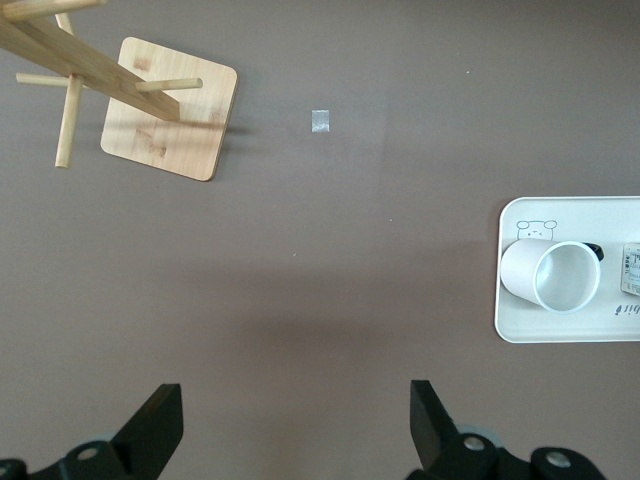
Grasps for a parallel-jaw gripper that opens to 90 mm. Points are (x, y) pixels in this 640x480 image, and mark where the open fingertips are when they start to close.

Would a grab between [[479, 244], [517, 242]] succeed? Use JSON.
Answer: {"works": false, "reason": "misses"}

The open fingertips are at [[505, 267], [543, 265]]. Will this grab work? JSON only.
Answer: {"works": true}

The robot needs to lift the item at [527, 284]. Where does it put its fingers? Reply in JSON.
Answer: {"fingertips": [[516, 299], [538, 286]]}

